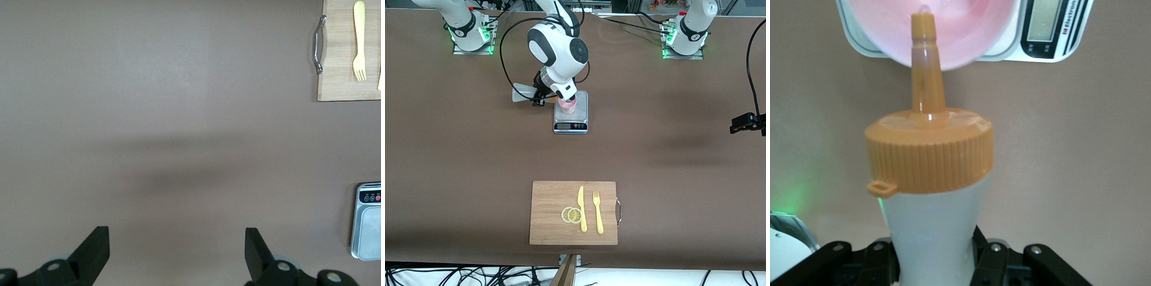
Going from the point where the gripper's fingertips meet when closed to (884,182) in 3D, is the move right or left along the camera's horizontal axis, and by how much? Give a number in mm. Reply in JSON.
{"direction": "left", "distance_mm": 17}

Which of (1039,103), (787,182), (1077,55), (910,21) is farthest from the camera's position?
(787,182)

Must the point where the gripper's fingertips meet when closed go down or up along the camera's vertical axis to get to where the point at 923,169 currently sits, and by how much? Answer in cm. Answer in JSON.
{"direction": "up", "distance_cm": 5.1}

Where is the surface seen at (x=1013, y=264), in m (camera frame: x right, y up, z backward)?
(0.024, -0.055, -0.105)

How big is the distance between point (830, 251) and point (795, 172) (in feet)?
1.09

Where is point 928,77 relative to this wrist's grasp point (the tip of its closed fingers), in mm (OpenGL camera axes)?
(-18, 116, -32)

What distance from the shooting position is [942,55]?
7.35 inches

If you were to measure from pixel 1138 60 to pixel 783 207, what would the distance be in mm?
579

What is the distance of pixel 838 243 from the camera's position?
10.8 cm

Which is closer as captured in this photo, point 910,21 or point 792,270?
point 792,270

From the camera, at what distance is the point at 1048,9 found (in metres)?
0.18

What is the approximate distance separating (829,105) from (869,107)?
1.96 inches

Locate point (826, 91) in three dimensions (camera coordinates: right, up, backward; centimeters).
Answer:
(-15.9, 6.2, -26.8)

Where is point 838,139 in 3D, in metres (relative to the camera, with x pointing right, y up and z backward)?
(-0.169, 0.006, -0.312)

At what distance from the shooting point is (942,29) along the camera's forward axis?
185mm

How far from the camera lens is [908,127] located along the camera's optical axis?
0.10 m

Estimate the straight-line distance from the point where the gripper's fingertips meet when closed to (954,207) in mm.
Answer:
77

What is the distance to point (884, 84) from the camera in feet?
0.84

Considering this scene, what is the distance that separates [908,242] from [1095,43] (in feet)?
0.76

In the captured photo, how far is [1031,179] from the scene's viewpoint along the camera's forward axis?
32.8cm

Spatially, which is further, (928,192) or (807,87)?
(807,87)

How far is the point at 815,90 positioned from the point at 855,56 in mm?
73

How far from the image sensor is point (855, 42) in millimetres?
196

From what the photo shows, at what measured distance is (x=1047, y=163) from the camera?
0.31m

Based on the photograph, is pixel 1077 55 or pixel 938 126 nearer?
pixel 938 126

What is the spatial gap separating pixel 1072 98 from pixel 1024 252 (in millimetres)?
196

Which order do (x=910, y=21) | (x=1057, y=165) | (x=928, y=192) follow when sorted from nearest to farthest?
(x=928, y=192)
(x=910, y=21)
(x=1057, y=165)
